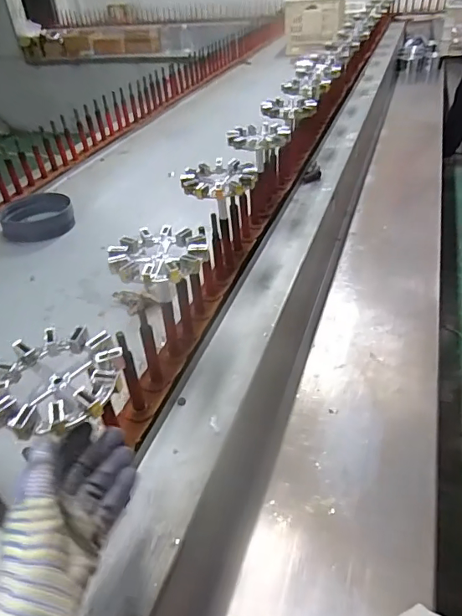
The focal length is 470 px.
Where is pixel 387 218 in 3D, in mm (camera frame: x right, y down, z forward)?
(445, -254, 1343)

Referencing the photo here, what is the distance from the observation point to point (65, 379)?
0.444m

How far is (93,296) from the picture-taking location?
0.863m

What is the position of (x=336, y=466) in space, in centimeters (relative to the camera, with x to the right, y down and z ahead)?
(16.9, 25.5, 75.6)

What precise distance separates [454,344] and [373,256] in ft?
2.788

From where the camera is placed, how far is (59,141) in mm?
1297

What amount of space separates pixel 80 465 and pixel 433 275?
3.223 feet

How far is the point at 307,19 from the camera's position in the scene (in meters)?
2.084

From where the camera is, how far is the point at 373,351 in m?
0.952

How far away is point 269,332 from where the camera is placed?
2.457 ft

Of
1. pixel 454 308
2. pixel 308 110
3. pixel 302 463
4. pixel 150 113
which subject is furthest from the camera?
pixel 454 308

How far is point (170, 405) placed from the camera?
64.0 cm

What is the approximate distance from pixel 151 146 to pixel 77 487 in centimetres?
117.6

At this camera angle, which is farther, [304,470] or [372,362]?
[372,362]

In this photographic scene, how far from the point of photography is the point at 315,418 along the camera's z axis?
83.4 cm

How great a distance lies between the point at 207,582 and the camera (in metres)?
0.618

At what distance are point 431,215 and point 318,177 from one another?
0.398 m

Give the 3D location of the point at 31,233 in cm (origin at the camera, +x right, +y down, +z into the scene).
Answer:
(-44.8, -16.6, 105.8)

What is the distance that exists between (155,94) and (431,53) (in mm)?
1624

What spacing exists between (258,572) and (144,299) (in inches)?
17.86

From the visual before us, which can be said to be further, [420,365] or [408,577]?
[420,365]

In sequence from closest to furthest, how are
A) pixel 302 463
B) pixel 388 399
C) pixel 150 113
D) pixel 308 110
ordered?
pixel 302 463 < pixel 388 399 < pixel 308 110 < pixel 150 113

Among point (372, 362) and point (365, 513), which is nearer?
point (365, 513)
